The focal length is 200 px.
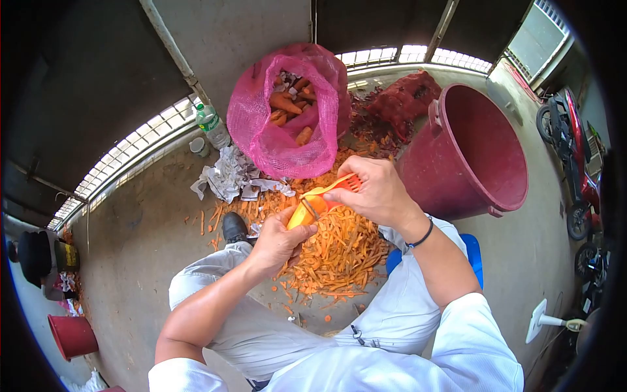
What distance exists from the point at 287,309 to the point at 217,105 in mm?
1012

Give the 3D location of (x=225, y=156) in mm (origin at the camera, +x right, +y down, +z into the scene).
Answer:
(-371, -188, 810)

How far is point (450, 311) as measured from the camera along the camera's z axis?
0.24 metres

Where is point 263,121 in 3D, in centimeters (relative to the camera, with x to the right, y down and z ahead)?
(-13.0, -21.3, 51.1)

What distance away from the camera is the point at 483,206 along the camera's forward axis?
0.43 metres

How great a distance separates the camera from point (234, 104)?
506 millimetres

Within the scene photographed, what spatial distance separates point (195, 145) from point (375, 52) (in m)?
1.18

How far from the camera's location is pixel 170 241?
833 millimetres

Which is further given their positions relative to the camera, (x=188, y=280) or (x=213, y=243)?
(x=213, y=243)

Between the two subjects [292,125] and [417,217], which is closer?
[417,217]

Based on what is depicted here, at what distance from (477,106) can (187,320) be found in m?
0.98

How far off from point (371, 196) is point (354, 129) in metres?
0.83

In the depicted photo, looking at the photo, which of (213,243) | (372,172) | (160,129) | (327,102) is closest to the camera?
(372,172)

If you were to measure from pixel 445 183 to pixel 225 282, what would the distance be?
0.60 meters

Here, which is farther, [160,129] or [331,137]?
[160,129]

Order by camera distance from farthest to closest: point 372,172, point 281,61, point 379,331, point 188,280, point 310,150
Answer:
point 310,150 → point 281,61 → point 379,331 → point 188,280 → point 372,172

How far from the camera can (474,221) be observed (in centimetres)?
78.2

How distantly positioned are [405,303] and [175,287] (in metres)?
0.49

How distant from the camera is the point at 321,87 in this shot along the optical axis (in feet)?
1.75

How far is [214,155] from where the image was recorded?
95.1 centimetres

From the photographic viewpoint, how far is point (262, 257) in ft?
0.94

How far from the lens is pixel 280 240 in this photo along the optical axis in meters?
0.29

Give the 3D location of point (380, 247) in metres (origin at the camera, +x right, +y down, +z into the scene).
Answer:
(0.306, 0.212, 0.822)
